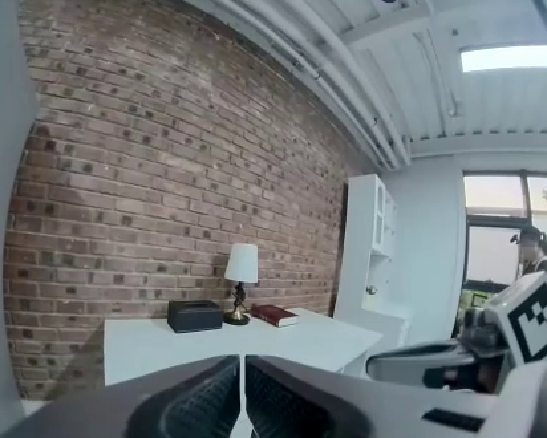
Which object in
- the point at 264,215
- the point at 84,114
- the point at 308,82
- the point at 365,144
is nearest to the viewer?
the point at 84,114

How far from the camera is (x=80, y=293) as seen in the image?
0.484 meters

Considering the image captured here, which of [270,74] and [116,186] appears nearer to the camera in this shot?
[116,186]

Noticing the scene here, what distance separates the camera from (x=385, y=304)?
1879 millimetres

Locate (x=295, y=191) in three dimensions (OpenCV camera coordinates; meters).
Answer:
(0.149, -0.186, 1.388)

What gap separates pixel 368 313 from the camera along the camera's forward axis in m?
1.468

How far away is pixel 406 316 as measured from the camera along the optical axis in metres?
1.416

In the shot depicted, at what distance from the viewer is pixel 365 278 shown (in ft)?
5.173

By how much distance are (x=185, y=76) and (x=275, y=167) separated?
70.7cm

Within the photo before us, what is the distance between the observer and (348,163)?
206.8 centimetres

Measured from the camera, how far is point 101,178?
1.930 feet

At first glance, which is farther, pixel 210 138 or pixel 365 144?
pixel 365 144

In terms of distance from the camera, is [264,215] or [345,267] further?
[345,267]

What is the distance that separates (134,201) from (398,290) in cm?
283.8

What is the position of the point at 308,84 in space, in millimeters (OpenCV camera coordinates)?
(319, -1147, 1618)

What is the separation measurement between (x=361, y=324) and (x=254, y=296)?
102.3 centimetres

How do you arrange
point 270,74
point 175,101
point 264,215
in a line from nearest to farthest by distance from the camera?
point 175,101 < point 264,215 < point 270,74

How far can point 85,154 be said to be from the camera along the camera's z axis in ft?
1.797

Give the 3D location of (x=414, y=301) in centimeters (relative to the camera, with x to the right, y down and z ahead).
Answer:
(178.2, 93.5, 213.3)

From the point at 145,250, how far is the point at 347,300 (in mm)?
1590

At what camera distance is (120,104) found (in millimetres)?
643

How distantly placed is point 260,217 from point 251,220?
0.073 m

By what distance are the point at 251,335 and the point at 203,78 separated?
1.257 m
